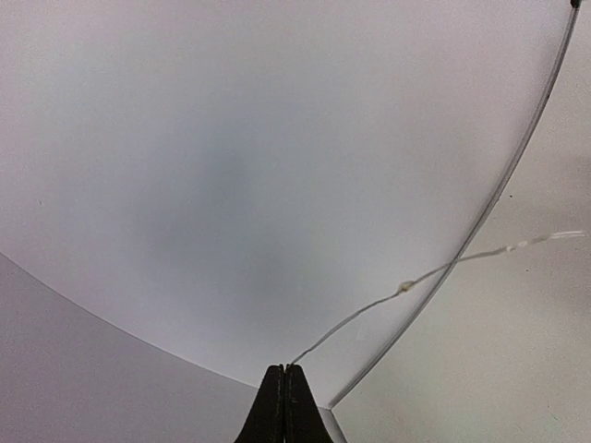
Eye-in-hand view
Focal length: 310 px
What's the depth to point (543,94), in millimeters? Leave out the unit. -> 461
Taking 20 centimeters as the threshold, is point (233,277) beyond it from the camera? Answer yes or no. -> yes
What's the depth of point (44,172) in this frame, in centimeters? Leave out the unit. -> 29.7
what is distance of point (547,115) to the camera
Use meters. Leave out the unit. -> 0.424
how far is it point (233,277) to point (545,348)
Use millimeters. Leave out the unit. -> 413
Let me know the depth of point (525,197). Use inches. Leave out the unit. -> 16.0
